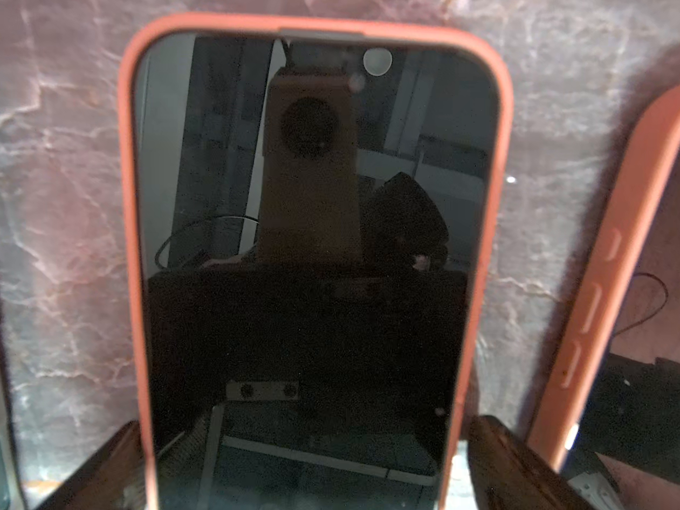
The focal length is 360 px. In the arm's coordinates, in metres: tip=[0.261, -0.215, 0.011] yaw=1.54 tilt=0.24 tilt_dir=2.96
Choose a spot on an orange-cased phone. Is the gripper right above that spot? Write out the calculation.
Orange-cased phone: pixel (312, 245)
Spot straight below the gripper: (311, 434)
Offset right in the picture ≈ 0.000 m
Offset up in the picture ≈ 0.050 m
Picture right, in the arm's axes = (cos(yaw), sin(yaw)) = (cos(1.54), sin(1.54)) = (0.031, 1.000)
Picture up, in the arm's axes = (-sin(yaw), cos(yaw)) = (-1.000, 0.031)
Move = offset right · picture right + offset up · picture up = 0.000 · (0.031, 1.000) + 0.050 · (-1.000, 0.031) = (-0.050, 0.002) m
Target = tip + move = (0.261, -0.215) + (-0.050, 0.002) = (0.211, -0.213) m
Distance to move = √((-0.050)² + 0.002²) = 0.050 m
Lined up (within 0.02 m)? 0.050 ≥ 0.02, so no
